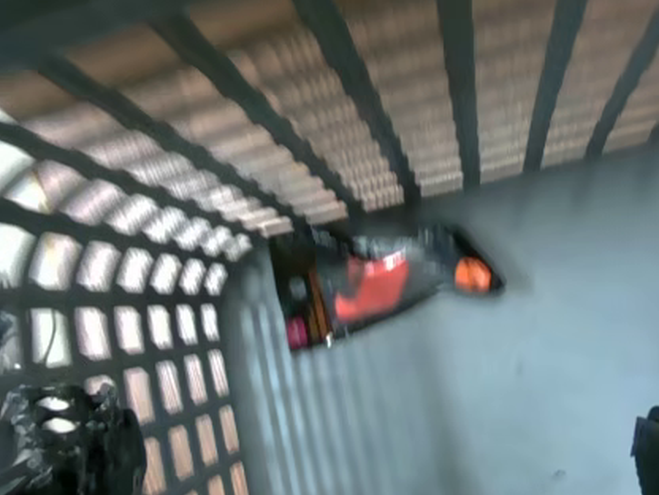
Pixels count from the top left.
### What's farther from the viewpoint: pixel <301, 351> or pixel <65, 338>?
pixel <301, 351>

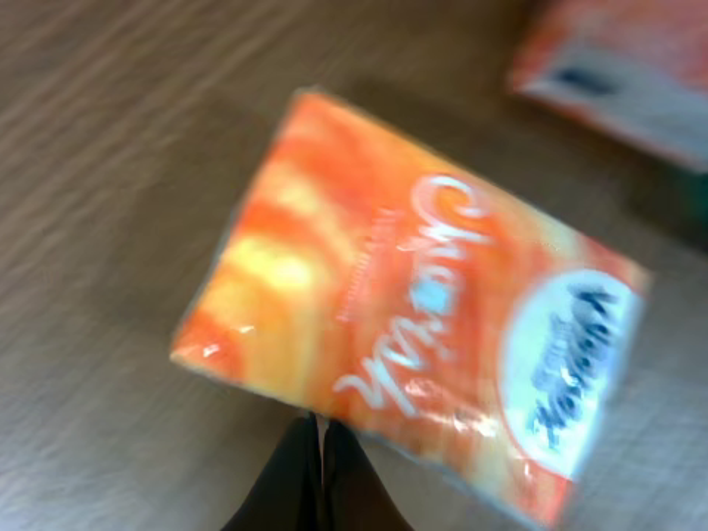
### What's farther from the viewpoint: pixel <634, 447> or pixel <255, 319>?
pixel <634, 447>

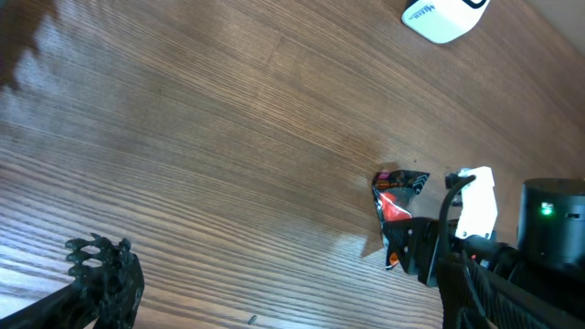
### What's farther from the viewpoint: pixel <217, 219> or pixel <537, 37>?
pixel <537, 37>

